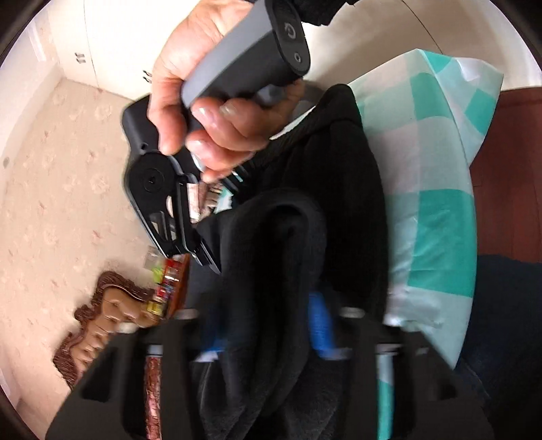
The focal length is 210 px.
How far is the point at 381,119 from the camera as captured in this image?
0.490ft

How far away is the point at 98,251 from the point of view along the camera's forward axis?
1122mm

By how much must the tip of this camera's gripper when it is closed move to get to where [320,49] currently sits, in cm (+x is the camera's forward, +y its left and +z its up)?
(48.6, -20.5, 74.0)

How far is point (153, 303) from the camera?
1.17 m

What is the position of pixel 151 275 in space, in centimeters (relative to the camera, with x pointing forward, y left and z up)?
(130.6, 86.0, -38.1)

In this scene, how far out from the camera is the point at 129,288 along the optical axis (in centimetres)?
116.8

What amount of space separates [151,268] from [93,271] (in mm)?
495

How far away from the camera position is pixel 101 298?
41.51 inches

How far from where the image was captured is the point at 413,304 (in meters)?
0.09

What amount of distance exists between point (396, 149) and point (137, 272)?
1.60 metres

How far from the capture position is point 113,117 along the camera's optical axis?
3.536 feet

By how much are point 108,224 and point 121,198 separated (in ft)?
0.70

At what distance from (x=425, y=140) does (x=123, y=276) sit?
5.465 ft

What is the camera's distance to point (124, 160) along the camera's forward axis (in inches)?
48.27

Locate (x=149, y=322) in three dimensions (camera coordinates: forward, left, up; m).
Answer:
(1.188, 0.869, -0.716)

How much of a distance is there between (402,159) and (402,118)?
0.04 m

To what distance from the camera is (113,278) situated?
1.12 meters

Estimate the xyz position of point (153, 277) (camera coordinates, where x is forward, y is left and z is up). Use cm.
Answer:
(130.8, 84.7, -39.3)

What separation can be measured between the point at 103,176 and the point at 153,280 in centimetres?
87.4
